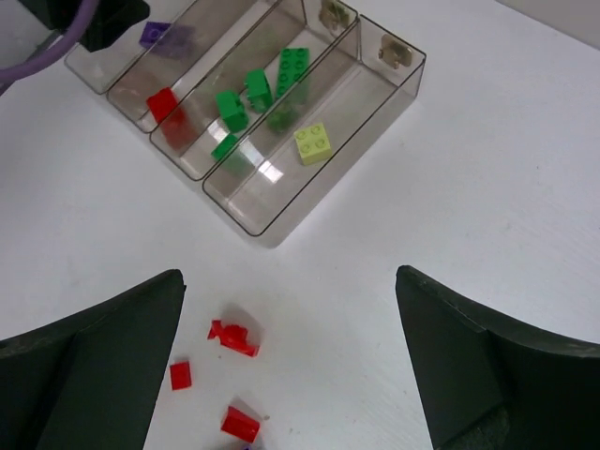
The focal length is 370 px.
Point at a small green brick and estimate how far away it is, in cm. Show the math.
Pixel: (232, 112)
Edges: (221, 115), (243, 106)
Size in the image = √((243 - 221)² + (115 - 106)²) = 24 px
Actual size ≈ 2.4 cm
Distance = focal length · actual size / size in the image = 370 · 2.4 / 24 = 37.0 cm
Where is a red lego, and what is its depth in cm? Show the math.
Pixel: (232, 337)
Edges: (211, 327), (259, 347)
Size in the image = √((259 - 211)² + (347 - 327)²) = 52 px
Actual size ≈ 4.8 cm
Distance = focal length · actual size / size in the image = 370 · 4.8 / 52 = 34.2 cm
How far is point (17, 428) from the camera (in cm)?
6.5
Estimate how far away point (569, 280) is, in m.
0.322
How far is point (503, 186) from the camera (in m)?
0.351
